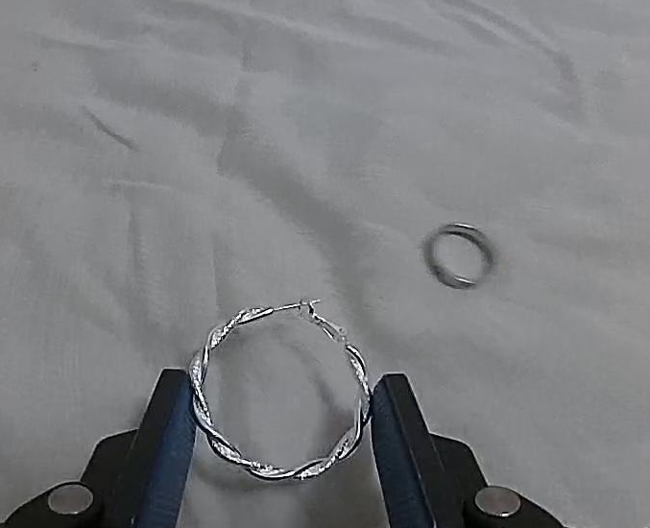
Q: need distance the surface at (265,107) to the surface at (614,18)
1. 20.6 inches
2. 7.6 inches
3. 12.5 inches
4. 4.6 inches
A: 2.
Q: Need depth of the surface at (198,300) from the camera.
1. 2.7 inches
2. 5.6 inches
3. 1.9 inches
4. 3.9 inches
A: 2.
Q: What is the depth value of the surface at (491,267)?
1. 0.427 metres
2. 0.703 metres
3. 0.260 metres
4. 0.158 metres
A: 4.
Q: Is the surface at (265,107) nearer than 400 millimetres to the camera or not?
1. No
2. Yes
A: 2.
